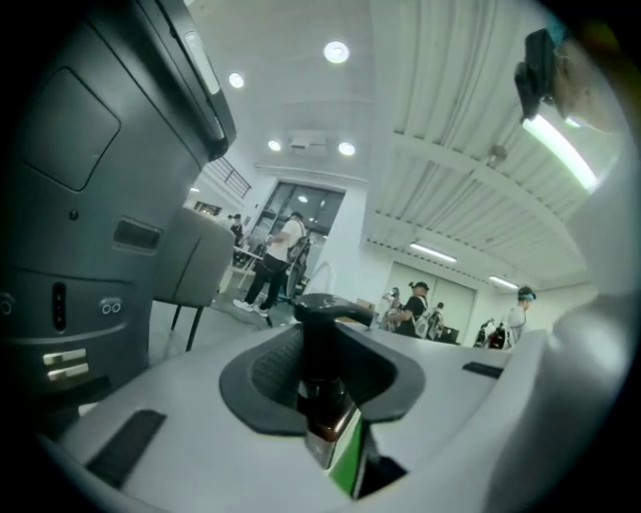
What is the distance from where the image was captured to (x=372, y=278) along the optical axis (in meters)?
4.531

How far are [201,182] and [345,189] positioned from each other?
5.088 meters

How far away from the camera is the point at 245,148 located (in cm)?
483.4

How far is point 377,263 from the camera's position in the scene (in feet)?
15.121

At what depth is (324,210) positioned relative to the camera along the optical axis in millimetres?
5497

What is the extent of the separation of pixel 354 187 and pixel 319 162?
1.582 metres

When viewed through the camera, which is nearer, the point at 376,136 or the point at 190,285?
the point at 190,285

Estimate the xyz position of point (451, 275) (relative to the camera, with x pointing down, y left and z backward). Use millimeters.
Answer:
(824, -4510, -4077)

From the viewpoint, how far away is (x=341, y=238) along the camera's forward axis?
490.3 cm

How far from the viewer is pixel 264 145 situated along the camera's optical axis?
5.046m

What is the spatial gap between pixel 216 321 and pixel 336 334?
173.1cm

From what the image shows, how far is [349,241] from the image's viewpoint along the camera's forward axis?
484.4cm

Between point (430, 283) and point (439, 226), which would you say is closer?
point (439, 226)

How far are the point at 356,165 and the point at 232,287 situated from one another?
5003mm

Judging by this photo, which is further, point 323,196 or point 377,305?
point 323,196

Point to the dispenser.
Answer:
[333,426]

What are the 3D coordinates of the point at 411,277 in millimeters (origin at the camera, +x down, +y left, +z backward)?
(865, -3061, -4438)

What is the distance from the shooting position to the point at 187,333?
2.928 ft
